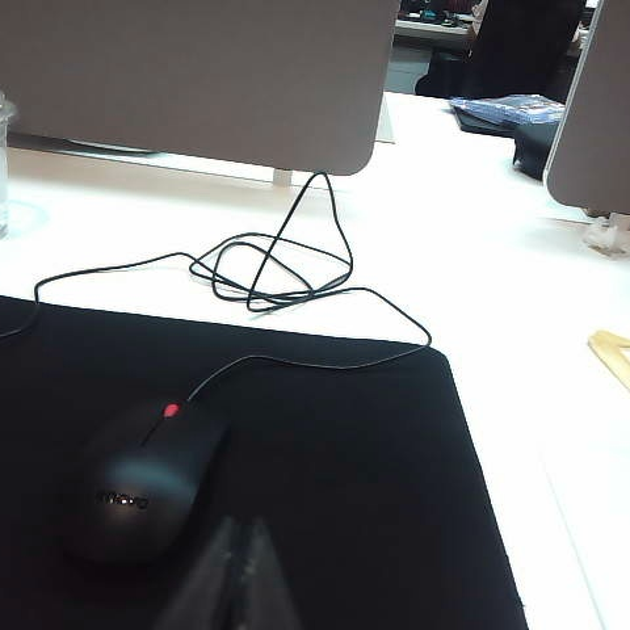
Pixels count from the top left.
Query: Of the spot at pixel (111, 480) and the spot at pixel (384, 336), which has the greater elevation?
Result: The spot at pixel (111, 480).
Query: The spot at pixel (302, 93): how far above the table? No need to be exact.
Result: 11 cm.
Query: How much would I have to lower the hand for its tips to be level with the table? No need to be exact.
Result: 15 cm.
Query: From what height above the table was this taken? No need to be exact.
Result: 23 cm.
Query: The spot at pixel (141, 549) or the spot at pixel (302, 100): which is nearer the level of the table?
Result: The spot at pixel (141, 549).
